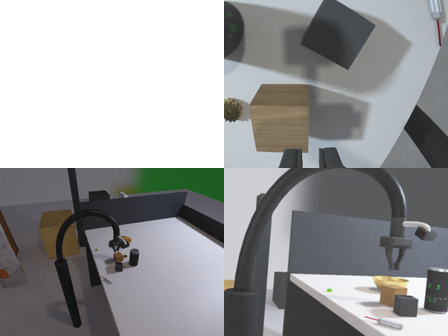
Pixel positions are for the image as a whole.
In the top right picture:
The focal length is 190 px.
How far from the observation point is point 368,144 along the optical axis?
0.844 ft

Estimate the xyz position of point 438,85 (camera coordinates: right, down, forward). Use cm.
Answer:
(79.2, -0.8, 128.4)

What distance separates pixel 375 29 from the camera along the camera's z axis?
201 millimetres

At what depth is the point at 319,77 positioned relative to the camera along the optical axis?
21.1cm

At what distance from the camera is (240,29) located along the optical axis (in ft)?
0.54

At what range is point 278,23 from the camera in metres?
0.18

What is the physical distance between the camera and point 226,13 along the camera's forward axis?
13.2 centimetres

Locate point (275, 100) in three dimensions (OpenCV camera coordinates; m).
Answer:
(-0.057, 0.015, 0.165)

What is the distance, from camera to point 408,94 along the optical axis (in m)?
0.24

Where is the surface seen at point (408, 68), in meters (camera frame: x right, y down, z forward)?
(0.092, -0.022, 0.223)

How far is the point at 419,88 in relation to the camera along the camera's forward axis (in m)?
0.24

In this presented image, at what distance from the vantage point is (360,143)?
0.25 meters
